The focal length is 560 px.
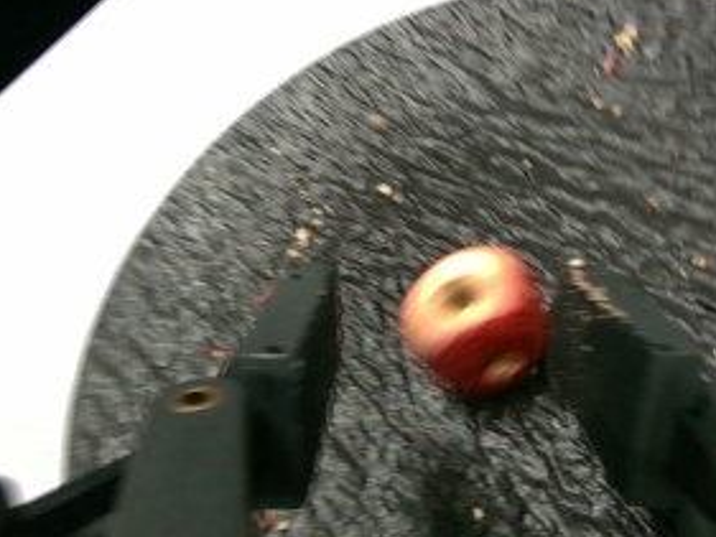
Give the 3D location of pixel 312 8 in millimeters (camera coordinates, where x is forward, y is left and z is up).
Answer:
(287, 23, 133)

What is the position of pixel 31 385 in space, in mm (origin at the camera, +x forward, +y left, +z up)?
(223, 124, -45)

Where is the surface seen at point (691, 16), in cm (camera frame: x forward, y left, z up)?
(13.5, -8.6, 6.5)

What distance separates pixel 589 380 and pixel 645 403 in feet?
0.050

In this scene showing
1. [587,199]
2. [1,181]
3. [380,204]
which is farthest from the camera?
[1,181]

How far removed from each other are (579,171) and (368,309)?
0.216ft

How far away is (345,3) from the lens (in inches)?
10.80

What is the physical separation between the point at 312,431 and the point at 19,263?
255mm

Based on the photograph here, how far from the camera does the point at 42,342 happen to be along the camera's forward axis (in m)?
0.234

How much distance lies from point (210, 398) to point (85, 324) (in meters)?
0.179

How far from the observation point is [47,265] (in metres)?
0.266

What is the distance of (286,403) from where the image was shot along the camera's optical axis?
0.073m

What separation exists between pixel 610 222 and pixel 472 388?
52 millimetres

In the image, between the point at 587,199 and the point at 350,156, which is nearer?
the point at 587,199

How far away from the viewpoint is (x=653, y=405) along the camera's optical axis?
0.217 ft

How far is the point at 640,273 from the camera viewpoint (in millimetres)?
116

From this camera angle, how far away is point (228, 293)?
17.4 cm

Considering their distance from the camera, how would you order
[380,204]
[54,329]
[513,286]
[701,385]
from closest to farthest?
[701,385] → [513,286] → [380,204] → [54,329]

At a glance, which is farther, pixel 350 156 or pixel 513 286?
pixel 350 156

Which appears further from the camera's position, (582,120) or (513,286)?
(582,120)

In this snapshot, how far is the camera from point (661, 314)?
75 millimetres

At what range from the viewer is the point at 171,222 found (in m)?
0.193

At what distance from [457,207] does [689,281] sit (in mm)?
63
